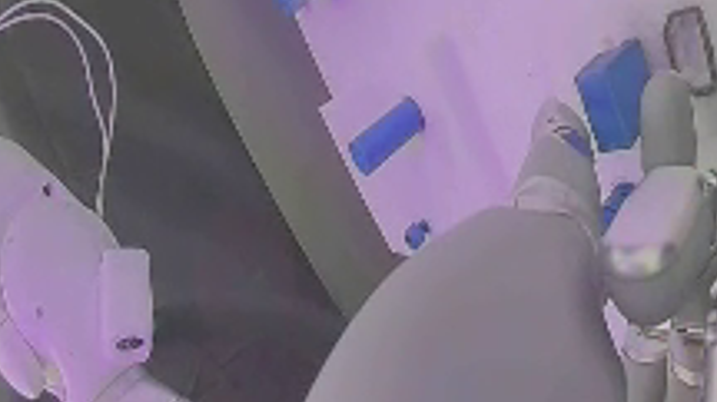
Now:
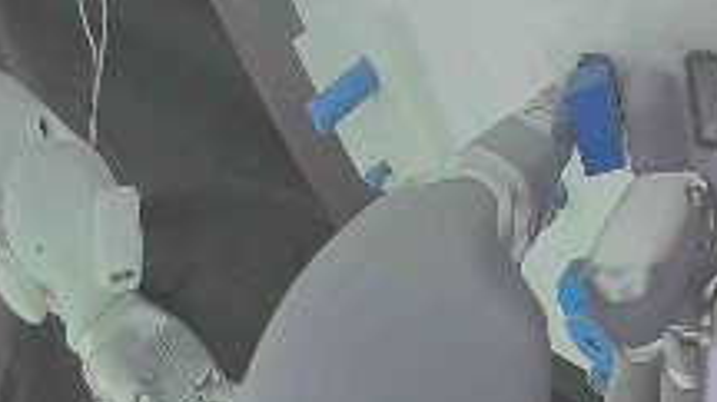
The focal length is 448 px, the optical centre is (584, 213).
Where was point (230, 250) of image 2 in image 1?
[243, 366]
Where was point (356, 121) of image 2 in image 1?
[392, 173]
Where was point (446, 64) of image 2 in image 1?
[503, 83]
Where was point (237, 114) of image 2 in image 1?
[247, 227]
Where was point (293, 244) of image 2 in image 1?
[307, 359]
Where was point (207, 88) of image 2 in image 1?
[216, 199]
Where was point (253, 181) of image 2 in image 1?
[265, 294]
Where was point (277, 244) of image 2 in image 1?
[290, 359]
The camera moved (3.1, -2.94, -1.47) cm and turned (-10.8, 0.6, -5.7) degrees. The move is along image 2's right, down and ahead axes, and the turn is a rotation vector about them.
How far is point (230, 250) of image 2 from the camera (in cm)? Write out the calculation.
In image 1: (243, 366)
Lens distortion: too large to triangulate
Depth ≈ 91.5 cm
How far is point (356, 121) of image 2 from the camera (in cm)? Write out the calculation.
In image 1: (392, 173)
Lens distortion: too large to triangulate
Depth ≈ 27.1 cm
